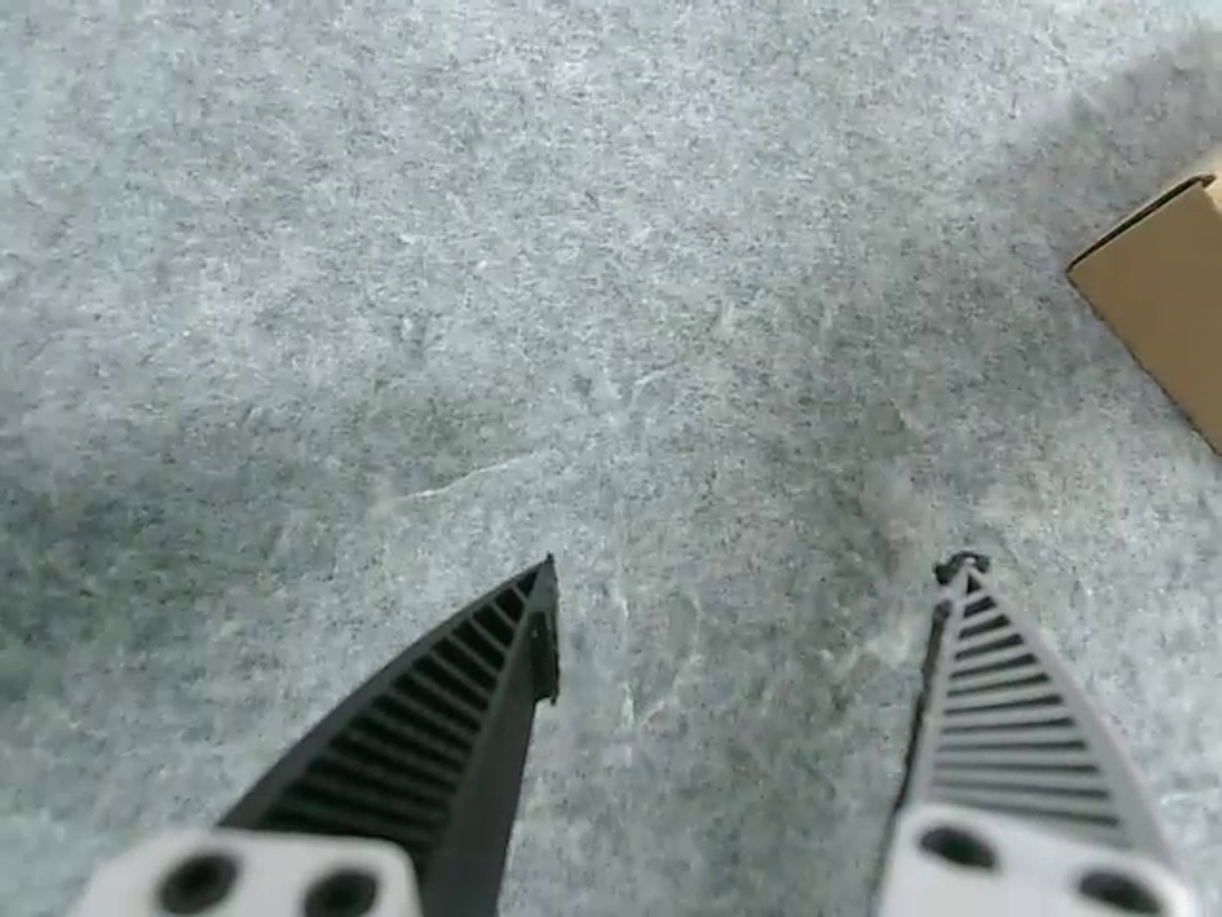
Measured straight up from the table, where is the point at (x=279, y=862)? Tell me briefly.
The point at (x=279, y=862) is 11.1 cm above the table.
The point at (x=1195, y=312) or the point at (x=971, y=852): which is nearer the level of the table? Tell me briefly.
Of the point at (x=1195, y=312) and the point at (x=971, y=852), the point at (x=1195, y=312) is lower.
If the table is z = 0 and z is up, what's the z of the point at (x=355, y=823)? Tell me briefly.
The point at (x=355, y=823) is 10.1 cm above the table.
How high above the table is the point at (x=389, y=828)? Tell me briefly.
Measured up from the table, the point at (x=389, y=828) is at 10.2 cm.
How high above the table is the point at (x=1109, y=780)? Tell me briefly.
Relative to the table, the height of the point at (x=1109, y=780) is 12.1 cm.
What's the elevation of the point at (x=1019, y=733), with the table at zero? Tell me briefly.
Measured up from the table, the point at (x=1019, y=733) is at 11.3 cm.
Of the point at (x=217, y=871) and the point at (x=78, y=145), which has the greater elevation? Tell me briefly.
Of the point at (x=217, y=871) and the point at (x=78, y=145), the point at (x=217, y=871) is higher.
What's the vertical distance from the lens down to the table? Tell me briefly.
The camera is 19.4 cm above the table.
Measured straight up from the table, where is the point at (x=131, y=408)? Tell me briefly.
Measured up from the table, the point at (x=131, y=408) is at 0.0 cm.
